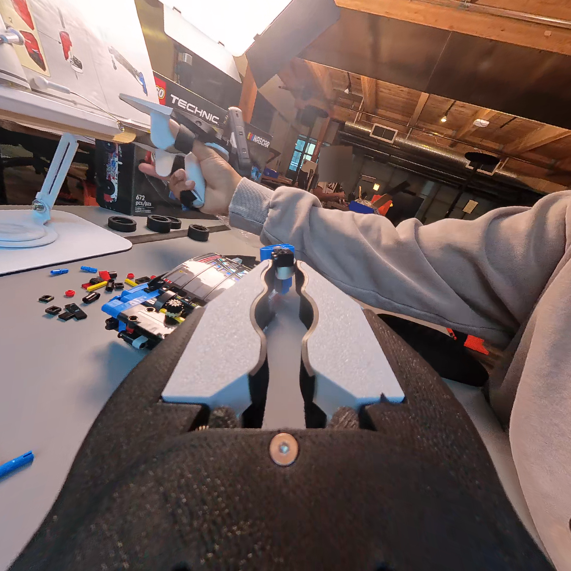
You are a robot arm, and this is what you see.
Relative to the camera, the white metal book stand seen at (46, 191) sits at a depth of 34.5 centimetres.
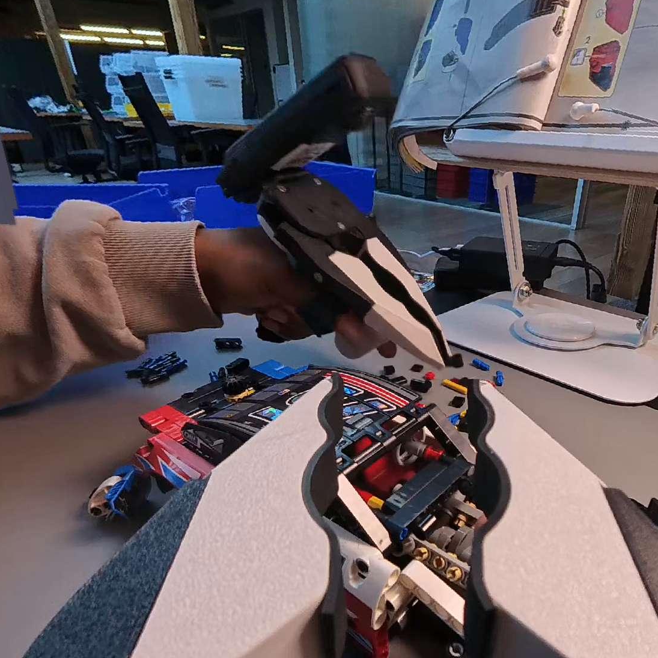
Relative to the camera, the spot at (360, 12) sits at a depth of 539.7 centimetres.
